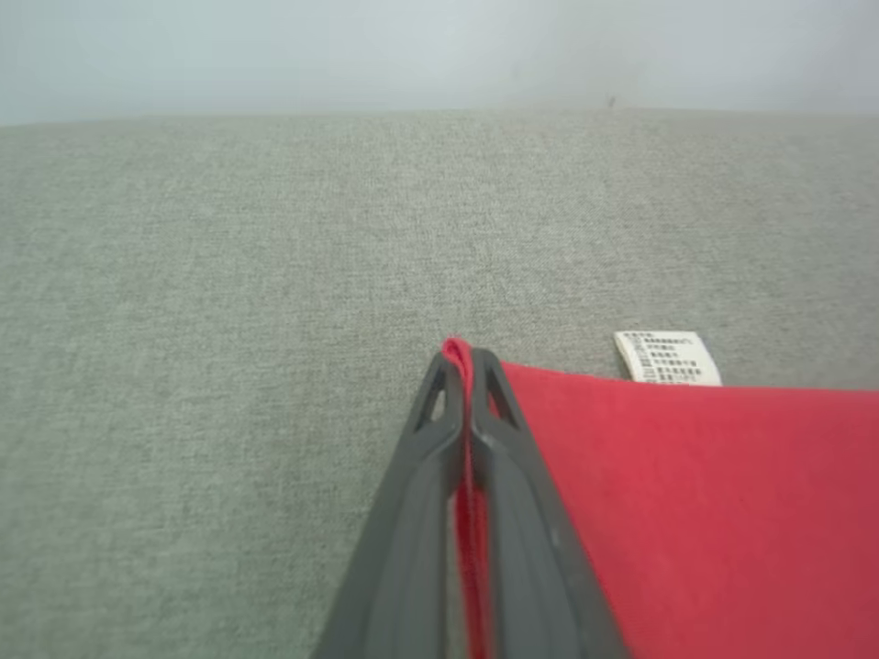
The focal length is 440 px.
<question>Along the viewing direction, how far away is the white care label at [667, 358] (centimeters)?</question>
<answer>About 13.2 cm.</answer>
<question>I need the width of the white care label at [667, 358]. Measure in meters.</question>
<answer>Best guess: 0.017 m.</answer>
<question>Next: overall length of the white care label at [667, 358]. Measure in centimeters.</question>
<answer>Around 2.9 cm, longest side.</answer>
